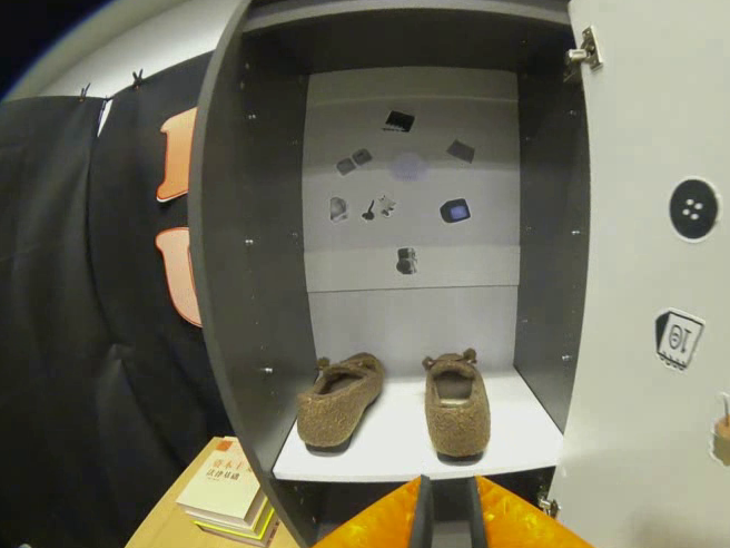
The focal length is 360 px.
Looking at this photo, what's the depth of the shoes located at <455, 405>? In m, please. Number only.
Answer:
0.36
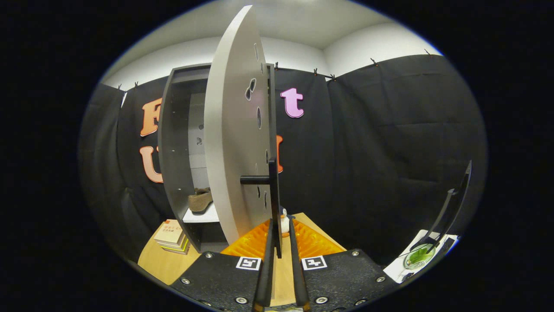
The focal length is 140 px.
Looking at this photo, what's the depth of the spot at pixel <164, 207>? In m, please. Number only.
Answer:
0.39
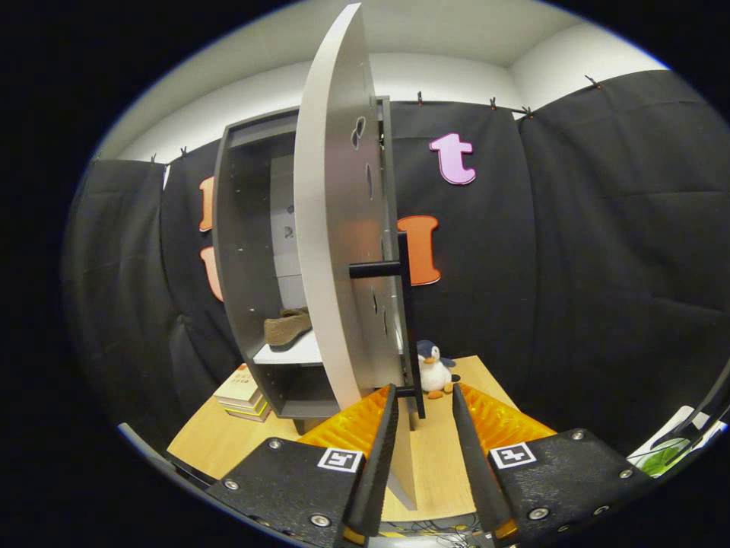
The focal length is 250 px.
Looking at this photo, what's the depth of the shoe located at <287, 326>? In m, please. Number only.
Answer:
0.59
